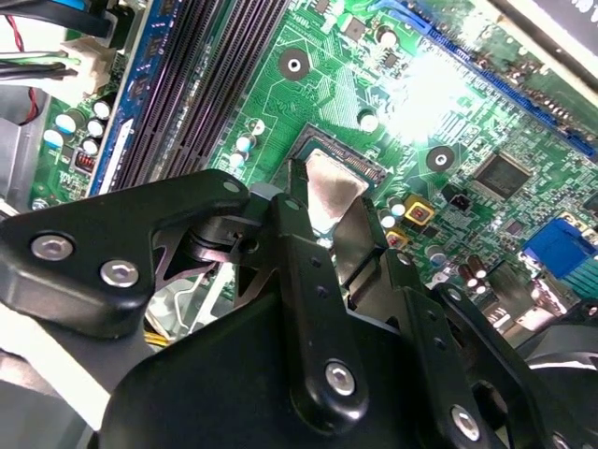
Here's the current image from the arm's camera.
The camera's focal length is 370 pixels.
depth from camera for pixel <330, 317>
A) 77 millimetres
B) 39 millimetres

A) 77 millimetres

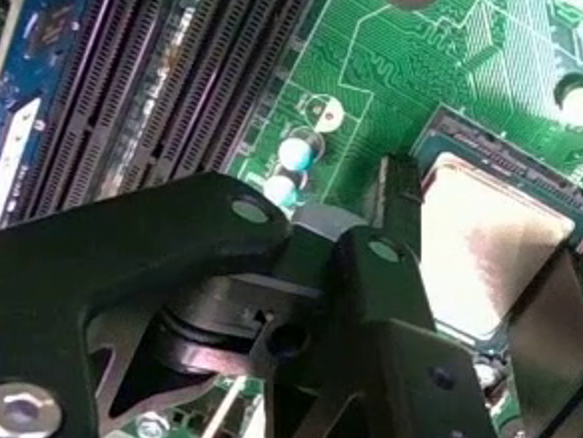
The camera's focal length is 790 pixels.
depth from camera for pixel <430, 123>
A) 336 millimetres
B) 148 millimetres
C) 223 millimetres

B) 148 millimetres

